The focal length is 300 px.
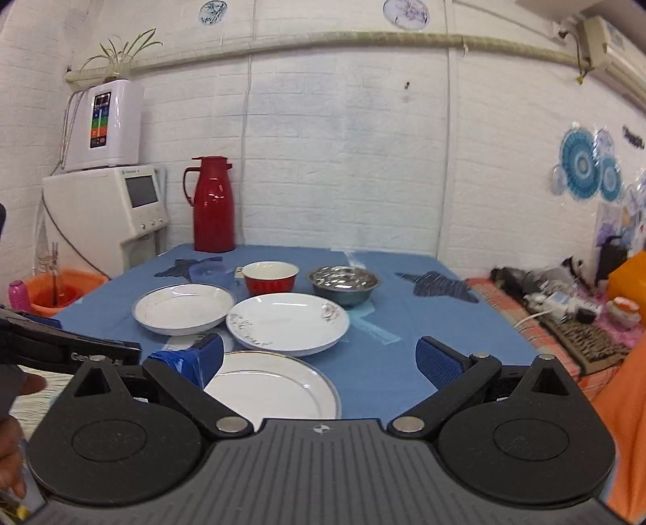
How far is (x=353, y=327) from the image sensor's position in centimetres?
48.2

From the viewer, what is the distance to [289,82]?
2.813 ft

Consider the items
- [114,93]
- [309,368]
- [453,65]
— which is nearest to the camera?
[309,368]

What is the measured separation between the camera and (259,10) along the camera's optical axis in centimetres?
76.1

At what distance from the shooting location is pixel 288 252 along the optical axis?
933 millimetres

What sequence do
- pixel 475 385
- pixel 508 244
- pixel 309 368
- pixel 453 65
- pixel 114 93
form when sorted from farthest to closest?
1. pixel 508 244
2. pixel 453 65
3. pixel 114 93
4. pixel 309 368
5. pixel 475 385

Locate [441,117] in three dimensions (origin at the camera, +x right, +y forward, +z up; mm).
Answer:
(402, 876, 491)

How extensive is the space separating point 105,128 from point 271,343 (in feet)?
2.76

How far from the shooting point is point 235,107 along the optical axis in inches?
34.62

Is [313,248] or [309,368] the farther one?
[313,248]

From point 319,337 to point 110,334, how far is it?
1.100ft

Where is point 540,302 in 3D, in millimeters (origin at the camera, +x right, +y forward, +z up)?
(685, 761, -123)

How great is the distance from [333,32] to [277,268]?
79.7 centimetres

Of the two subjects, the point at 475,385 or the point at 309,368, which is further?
the point at 309,368

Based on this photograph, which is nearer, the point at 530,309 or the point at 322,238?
the point at 530,309

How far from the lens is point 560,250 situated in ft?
3.24

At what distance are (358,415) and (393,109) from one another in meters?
0.91

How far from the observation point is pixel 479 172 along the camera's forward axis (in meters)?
0.92

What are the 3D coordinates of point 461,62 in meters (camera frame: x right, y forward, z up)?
(0.493, 0.812, 0.710)

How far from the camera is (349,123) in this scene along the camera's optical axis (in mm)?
894

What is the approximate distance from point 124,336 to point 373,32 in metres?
1.07

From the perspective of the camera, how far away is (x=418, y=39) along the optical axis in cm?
76.7

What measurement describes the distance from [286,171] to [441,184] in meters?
0.52
